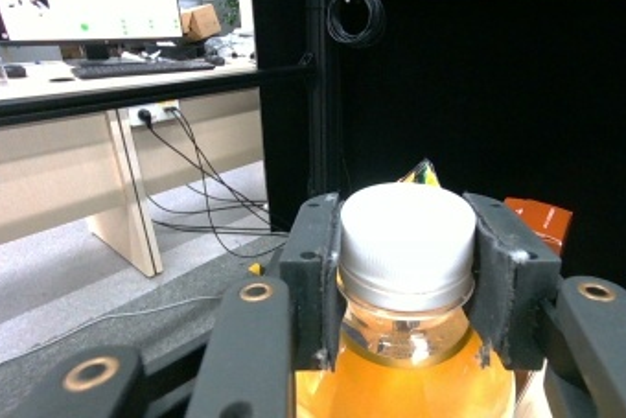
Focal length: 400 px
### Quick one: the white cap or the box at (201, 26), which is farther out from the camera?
the box

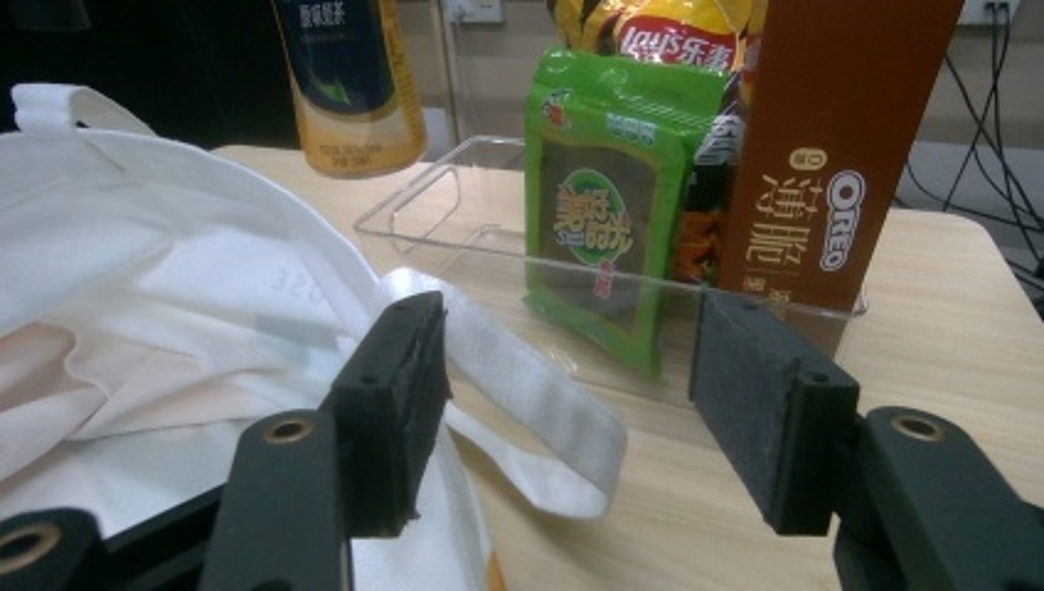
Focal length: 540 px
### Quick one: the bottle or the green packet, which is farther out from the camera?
the green packet

